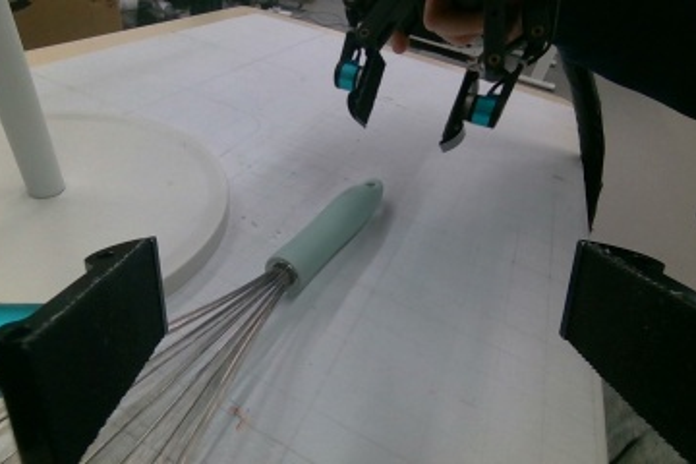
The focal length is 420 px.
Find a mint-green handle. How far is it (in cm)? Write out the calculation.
Position in the image: (308, 252)
Edges: (316, 218), (343, 246)
Apparent size = sqrt((343 - 316)**2 + (246 - 218)**2) = 39 px
Real size ~ 2.2 cm
Distance from the camera = focal length * real size / apparent size = 420 * 2.2 / 39 = 23.7 cm
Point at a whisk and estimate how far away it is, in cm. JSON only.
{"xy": [159, 420], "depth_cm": 16.2}
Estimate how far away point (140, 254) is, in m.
0.087
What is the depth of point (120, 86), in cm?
39.2
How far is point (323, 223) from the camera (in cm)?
24.1
